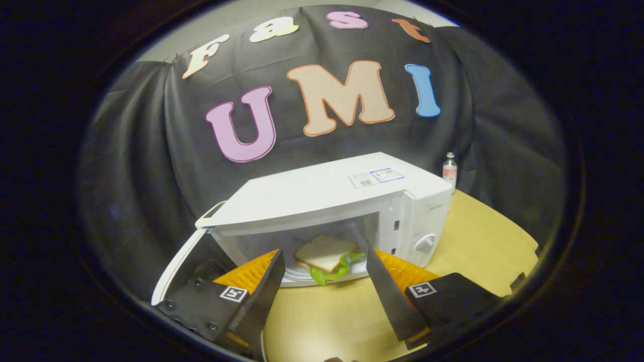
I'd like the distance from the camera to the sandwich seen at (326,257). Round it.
30 cm
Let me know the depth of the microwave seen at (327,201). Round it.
21 cm
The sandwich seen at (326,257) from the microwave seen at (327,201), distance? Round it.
17 cm
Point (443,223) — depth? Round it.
22 cm
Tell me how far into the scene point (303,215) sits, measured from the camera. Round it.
20 cm
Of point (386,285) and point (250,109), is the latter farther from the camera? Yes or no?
yes
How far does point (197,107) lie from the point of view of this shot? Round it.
43 cm
